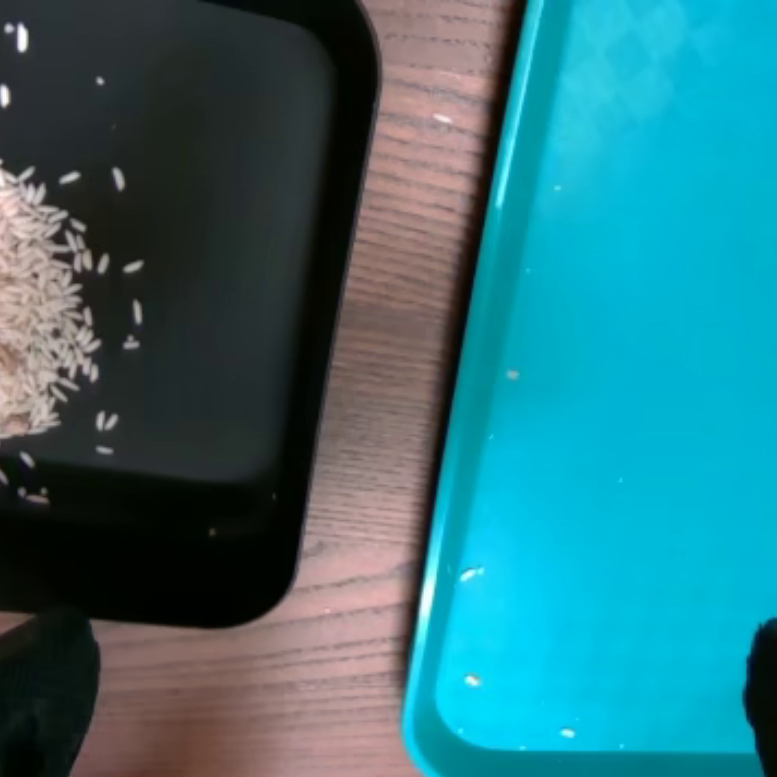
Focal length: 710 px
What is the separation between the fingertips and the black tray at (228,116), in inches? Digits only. 6.5
